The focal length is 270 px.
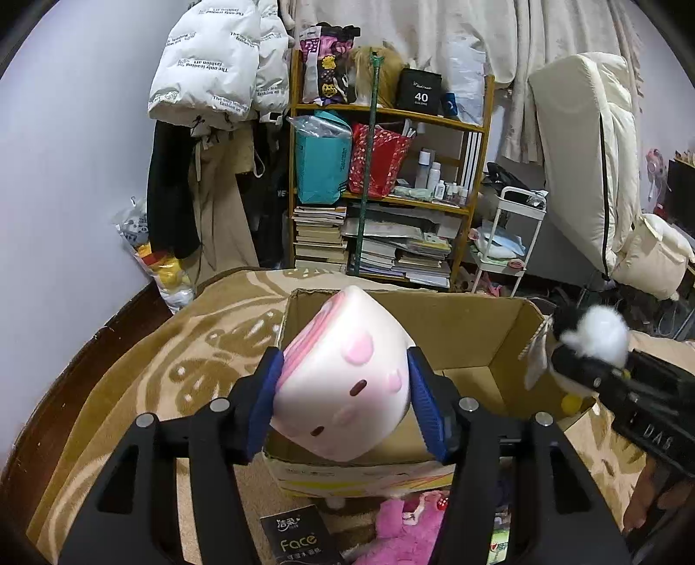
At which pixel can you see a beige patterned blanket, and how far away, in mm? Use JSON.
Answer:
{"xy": [208, 330], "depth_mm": 341}

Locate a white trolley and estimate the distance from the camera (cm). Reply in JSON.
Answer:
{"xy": [508, 243], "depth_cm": 86.3}

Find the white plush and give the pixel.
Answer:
[601,332]

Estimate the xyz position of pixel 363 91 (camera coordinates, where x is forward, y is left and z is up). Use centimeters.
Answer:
(77.2, -6.9, 68.0)

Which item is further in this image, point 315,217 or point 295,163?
point 315,217

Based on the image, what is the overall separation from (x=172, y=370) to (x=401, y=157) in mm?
901

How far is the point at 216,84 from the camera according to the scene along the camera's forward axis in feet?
1.470

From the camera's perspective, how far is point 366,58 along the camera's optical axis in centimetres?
68.9

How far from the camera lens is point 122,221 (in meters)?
0.683

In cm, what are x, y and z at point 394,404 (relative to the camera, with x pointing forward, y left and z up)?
(9.8, -2.0, -4.8)

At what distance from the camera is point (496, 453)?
0.053 m

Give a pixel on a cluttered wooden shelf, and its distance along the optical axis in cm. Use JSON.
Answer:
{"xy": [391, 183], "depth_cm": 90.1}

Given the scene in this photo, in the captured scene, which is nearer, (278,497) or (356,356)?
(356,356)

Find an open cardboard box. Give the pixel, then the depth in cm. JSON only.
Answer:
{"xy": [473, 347], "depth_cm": 27.2}

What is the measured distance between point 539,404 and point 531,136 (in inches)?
44.08

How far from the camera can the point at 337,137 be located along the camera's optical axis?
770mm

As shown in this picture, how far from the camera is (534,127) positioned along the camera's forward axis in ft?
2.529

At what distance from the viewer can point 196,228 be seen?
0.843 metres

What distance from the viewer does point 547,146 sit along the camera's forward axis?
2.449 feet

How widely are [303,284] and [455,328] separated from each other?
0.275m

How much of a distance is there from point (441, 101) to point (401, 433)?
1.014 meters

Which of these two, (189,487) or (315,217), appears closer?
(189,487)
